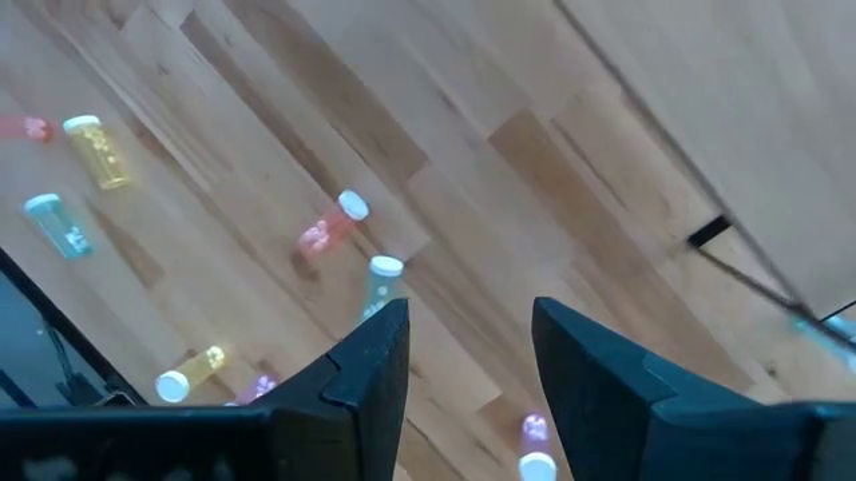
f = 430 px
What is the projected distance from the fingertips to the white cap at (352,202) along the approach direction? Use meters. 0.25 m
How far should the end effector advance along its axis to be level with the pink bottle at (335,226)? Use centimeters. 26 cm
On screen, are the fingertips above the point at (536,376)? yes
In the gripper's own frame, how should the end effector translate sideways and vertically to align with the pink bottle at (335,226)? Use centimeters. left 10 cm, down 6 cm
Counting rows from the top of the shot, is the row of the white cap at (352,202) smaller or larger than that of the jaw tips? smaller
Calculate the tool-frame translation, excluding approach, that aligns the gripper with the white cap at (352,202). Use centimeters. left 8 cm, down 4 cm
